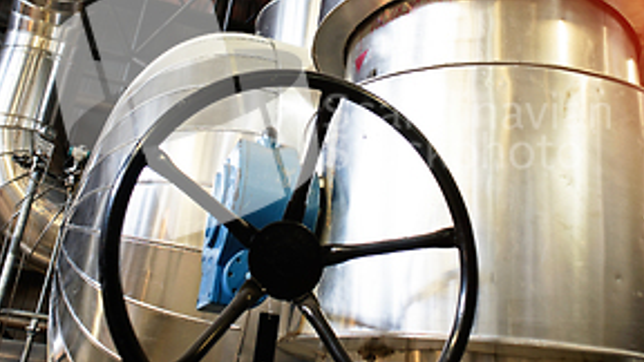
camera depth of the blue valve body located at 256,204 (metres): 0.94
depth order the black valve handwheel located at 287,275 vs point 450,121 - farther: point 450,121
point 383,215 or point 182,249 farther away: point 182,249
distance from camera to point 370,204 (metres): 0.98
